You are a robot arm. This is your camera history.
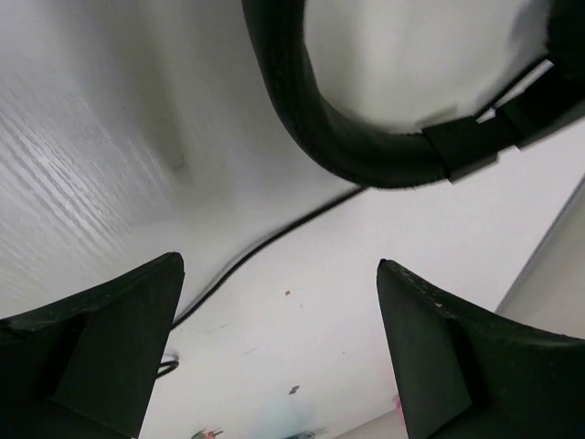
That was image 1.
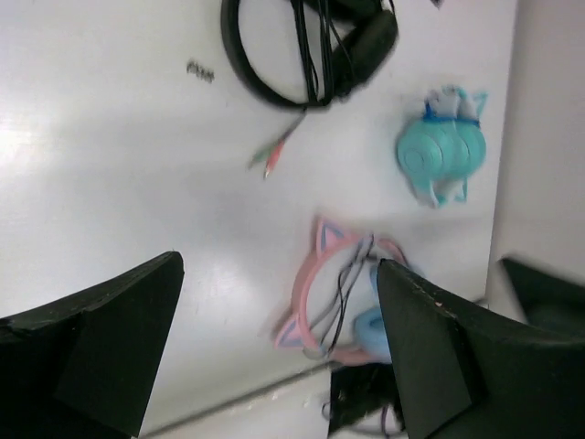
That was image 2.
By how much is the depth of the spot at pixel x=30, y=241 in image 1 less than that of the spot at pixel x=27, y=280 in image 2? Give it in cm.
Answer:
16.5 cm
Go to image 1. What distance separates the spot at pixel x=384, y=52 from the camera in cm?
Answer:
Approx. 14.3 cm
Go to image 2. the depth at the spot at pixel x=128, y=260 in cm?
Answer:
Approx. 35.6 cm
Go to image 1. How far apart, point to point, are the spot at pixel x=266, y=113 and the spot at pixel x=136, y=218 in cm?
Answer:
Approx. 7.5 cm
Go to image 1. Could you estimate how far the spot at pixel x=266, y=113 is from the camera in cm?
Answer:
Approx. 14.5 cm
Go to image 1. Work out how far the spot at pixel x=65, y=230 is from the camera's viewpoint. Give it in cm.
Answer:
Approx. 15.3 cm
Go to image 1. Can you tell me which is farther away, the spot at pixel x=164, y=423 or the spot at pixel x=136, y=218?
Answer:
The spot at pixel x=164, y=423
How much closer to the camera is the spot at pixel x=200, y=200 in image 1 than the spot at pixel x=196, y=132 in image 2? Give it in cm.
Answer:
20.0 cm
